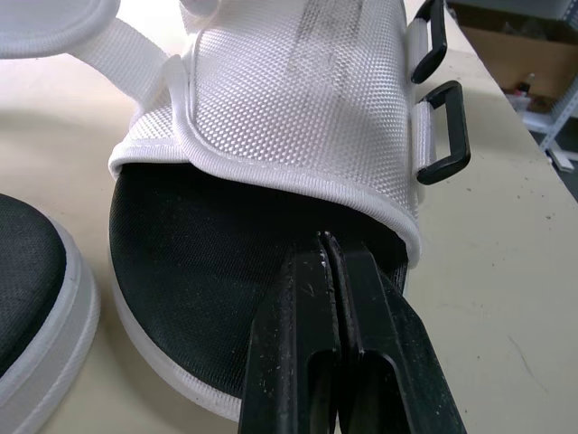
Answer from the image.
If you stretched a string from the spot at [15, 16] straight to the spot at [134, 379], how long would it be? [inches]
3.8 inches.

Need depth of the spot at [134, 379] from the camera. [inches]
3.5 inches.

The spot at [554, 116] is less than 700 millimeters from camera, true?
No.

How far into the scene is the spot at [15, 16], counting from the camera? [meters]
0.089 meters.

